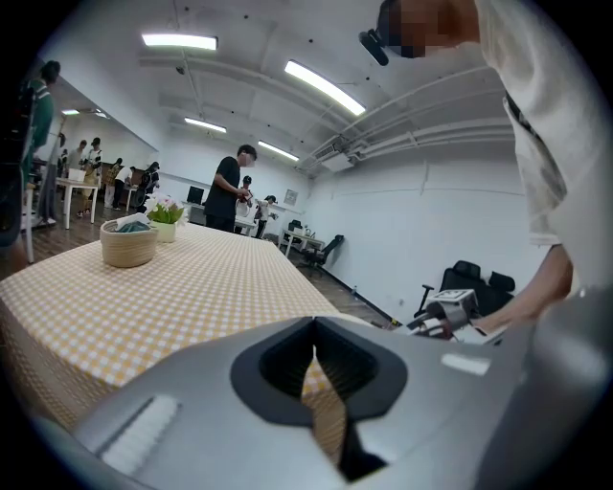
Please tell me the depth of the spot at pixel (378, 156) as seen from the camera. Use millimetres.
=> About 2779 mm
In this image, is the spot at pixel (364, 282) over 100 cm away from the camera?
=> Yes
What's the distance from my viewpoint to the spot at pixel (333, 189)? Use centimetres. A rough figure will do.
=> About 409 cm
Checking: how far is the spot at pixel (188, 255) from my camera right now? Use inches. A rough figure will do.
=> About 17 in
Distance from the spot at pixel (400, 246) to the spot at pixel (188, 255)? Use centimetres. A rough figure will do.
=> About 250 cm
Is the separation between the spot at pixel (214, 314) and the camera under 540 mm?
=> Yes
